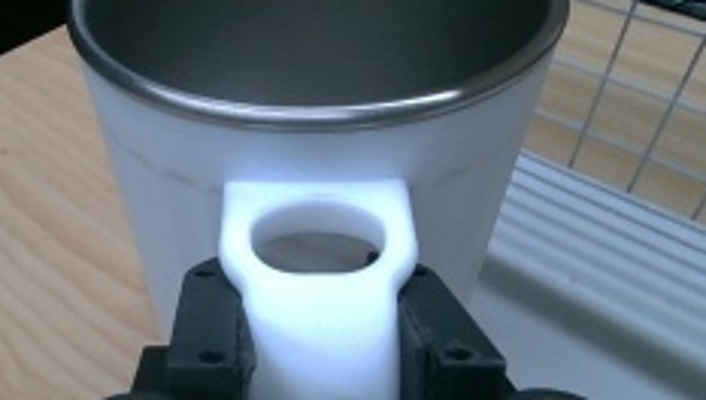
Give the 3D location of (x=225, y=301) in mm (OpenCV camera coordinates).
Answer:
(-16, 13, 82)

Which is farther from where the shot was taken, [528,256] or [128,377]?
[528,256]

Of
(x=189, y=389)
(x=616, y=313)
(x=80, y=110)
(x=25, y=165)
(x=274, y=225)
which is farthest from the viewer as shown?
(x=80, y=110)

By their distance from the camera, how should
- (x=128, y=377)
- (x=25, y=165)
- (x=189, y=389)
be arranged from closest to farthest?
1. (x=189, y=389)
2. (x=128, y=377)
3. (x=25, y=165)

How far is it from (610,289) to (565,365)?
0.132ft

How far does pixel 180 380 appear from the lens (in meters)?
0.068

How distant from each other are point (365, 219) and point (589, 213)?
215 mm

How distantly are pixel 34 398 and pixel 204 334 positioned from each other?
0.183m

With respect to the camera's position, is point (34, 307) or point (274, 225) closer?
point (274, 225)

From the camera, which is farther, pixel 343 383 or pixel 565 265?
pixel 565 265

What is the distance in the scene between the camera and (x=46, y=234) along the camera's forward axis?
27.7cm

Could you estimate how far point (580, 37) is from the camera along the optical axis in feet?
1.339

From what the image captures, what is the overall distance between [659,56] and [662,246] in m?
0.163

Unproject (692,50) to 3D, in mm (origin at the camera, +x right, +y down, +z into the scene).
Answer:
(183, -81, 402)

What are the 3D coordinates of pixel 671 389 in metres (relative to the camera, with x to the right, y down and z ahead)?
(0.104, 0.063, 0.230)

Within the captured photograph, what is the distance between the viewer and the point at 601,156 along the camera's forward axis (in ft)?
1.072

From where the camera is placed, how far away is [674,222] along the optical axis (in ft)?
0.939

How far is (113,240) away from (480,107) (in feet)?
0.728

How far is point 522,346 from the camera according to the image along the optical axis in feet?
0.782

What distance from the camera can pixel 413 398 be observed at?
76 millimetres

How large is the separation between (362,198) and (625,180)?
25.0cm

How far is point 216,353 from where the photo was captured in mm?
71

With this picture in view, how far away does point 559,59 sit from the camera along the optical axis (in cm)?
39.0
